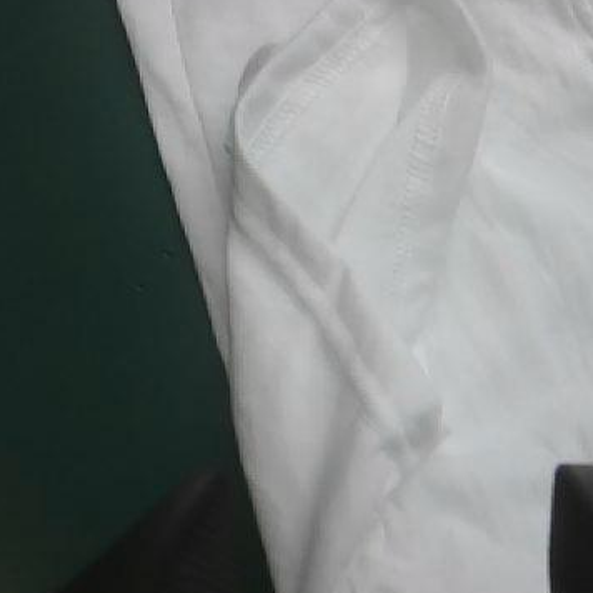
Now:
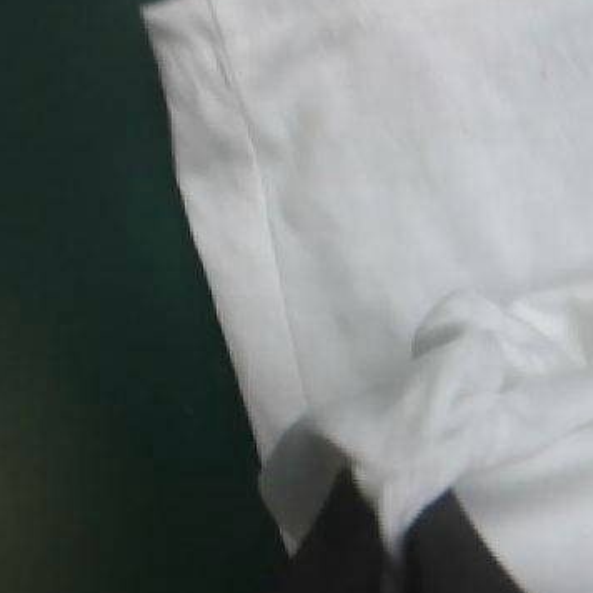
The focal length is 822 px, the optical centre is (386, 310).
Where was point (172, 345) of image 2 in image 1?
[116, 236]
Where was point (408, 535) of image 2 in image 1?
on the gripper
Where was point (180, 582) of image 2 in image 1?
[121, 432]
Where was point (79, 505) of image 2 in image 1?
[33, 368]
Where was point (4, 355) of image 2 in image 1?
out of view
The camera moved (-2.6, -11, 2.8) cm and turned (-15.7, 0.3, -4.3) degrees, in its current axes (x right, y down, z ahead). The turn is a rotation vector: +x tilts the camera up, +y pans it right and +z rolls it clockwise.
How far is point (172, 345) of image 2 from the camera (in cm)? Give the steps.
In image 1: (116, 236)
Lens distortion: small
Without the rotation = (116, 236) rotated by (15.7, -0.3, 4.3) degrees = (108, -26)
Shift in y = -26 - 345 = -371 px
Pixels from centre = -26 - 310 = -336 px
Depth = (focal length * move down - pixels from centre * move ahead) / shift = (822 * (-11) - (-336) * 2.8) / (-371) = (-9042 - (-940.8)) / (-371) = -8101.2 / (-371) = 21.8 cm
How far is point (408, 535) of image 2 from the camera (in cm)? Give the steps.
In image 1: it moves with the camera, so can't triangulate
Depth by eye: about 9.6 cm
